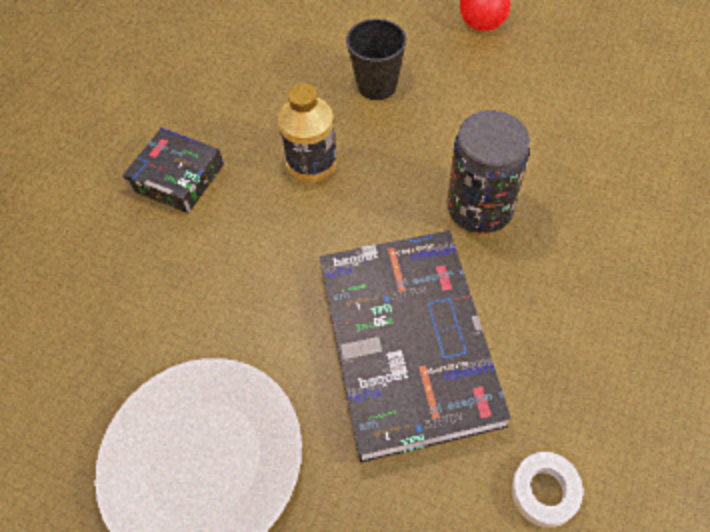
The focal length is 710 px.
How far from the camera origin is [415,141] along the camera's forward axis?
0.848m

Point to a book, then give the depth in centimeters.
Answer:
(411, 347), 69.5 centimeters

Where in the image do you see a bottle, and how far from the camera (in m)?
[309,135], 0.750 m

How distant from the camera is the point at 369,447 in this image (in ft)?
2.139

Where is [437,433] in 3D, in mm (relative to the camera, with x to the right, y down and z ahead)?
(75, 148, 655)

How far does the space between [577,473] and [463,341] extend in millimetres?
153

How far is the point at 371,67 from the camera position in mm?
817

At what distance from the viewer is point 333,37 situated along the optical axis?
93.8 centimetres

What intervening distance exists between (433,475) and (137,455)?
0.268 metres

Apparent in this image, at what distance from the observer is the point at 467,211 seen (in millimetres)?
747

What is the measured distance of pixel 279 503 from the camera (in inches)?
25.28

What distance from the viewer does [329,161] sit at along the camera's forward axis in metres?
0.803

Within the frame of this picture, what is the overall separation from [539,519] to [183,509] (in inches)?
12.12

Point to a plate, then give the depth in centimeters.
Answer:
(199, 463), 67.5 centimeters

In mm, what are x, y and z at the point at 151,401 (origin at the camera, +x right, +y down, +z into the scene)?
(-189, 124, 694)

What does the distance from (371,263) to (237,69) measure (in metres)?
0.352

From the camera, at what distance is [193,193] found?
2.621ft
